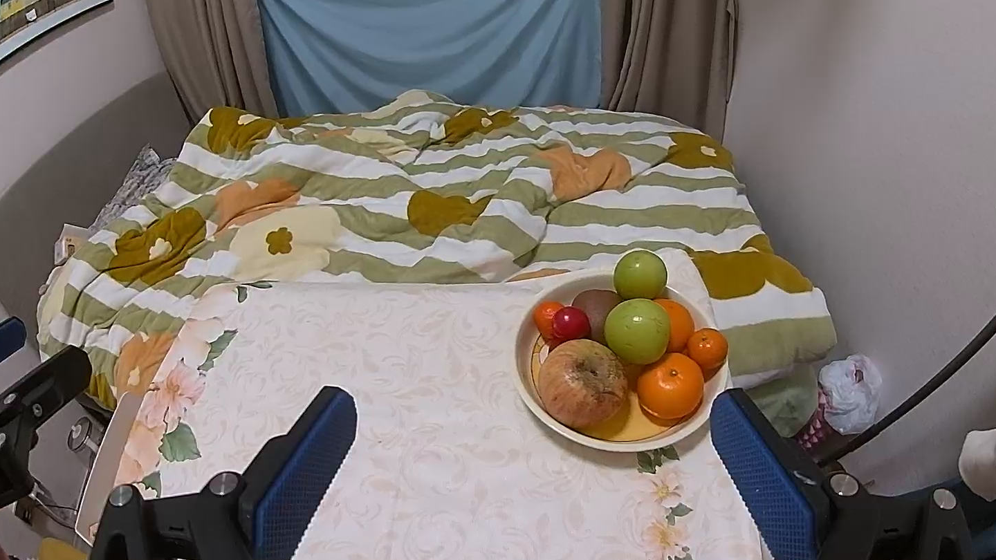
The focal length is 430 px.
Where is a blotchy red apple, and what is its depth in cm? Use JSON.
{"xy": [581, 379], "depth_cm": 30.7}
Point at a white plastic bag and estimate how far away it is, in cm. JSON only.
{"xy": [849, 382], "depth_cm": 62.6}
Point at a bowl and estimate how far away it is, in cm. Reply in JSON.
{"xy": [527, 348], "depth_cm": 39.6}
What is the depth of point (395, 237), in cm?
84.2
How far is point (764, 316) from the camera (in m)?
0.560
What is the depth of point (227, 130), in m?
0.966
